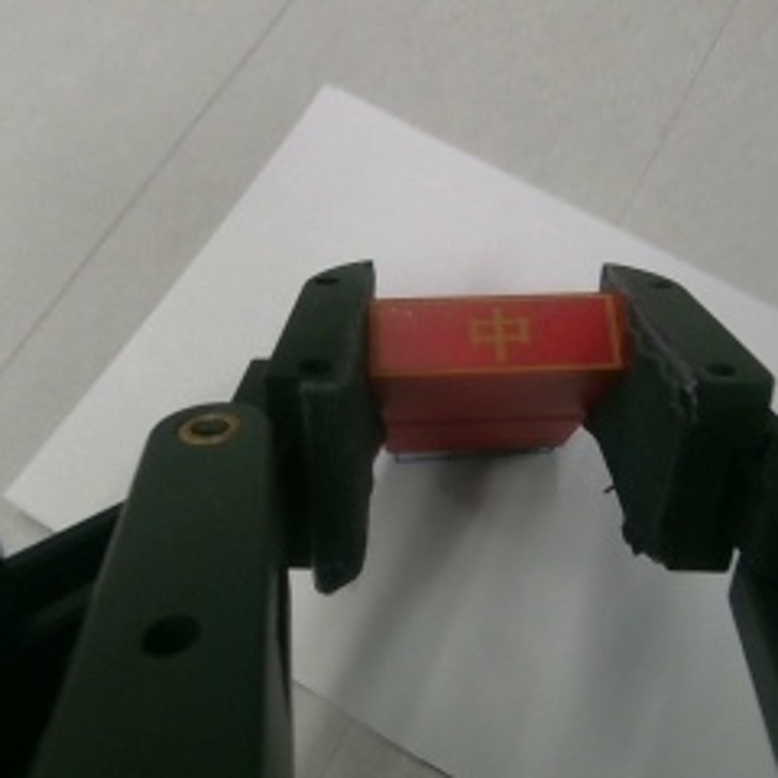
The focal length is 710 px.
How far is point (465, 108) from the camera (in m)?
0.154
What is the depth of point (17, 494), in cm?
12.7
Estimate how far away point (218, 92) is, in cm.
15.5
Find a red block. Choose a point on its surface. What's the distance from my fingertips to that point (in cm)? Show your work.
Where the fingertips would meet: at (468, 358), depth ~ 10.8 cm
Red block: at (491, 364), depth ~ 8.0 cm
Ahead = object depth - fingertip depth = 8.0 - 10.8 = -2.8 cm
Right of the fingertips ~ 0.1 cm
Down from the fingertips ~ 0.2 cm
Total distance = sqrt(ahead**2 + right**2 + down**2) = sqrt((-2.8)**2 + 0.1**2 + 0.2**2) = 2.8 cm
